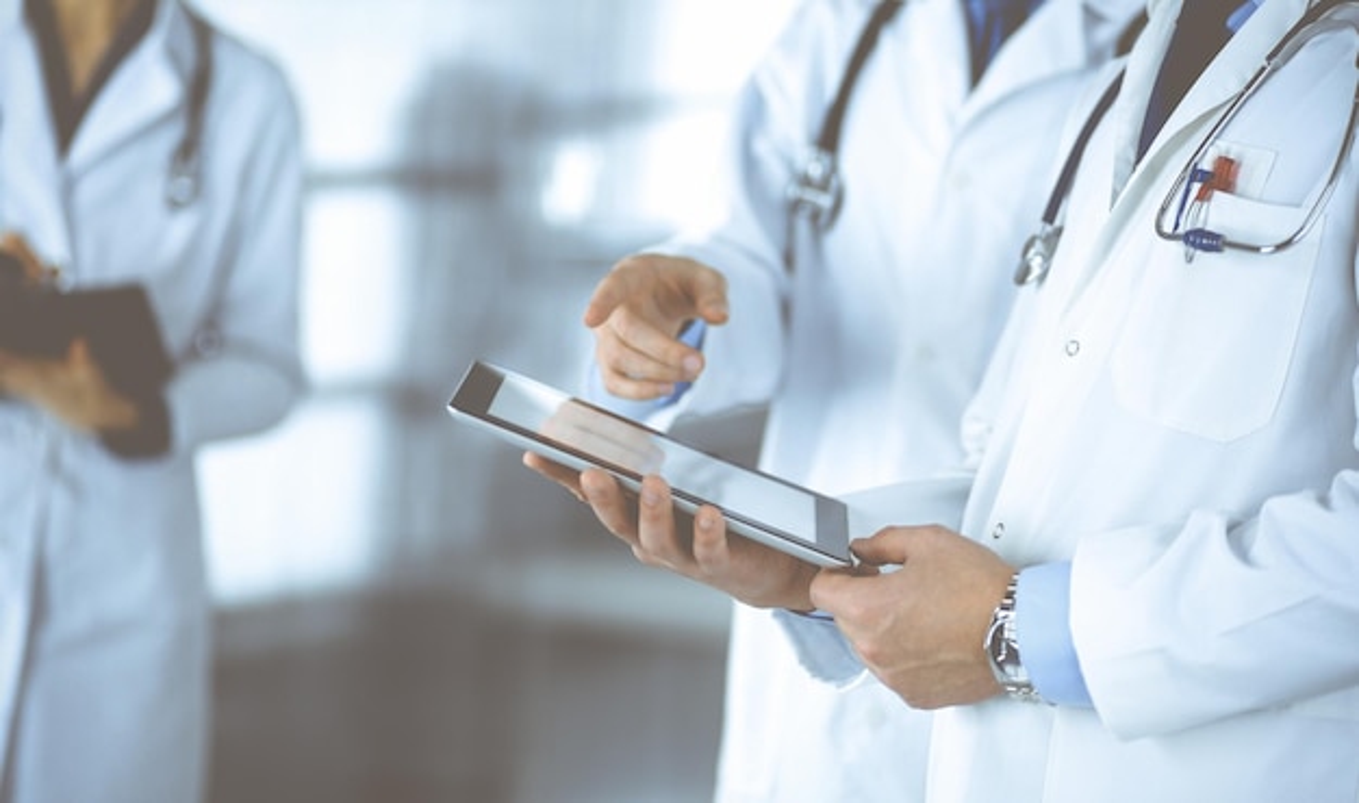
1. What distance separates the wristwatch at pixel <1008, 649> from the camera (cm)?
Close to 130.2 cm.
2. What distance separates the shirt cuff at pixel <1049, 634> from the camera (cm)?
Close to 128.8 cm.
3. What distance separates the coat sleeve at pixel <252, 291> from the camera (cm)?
Close to 207.4 cm.
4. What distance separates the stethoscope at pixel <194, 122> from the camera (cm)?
Close to 201.4 cm.
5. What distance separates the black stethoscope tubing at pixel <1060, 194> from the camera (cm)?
Close to 151.9 cm.
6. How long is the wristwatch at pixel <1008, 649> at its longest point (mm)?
It's about 68 mm long.
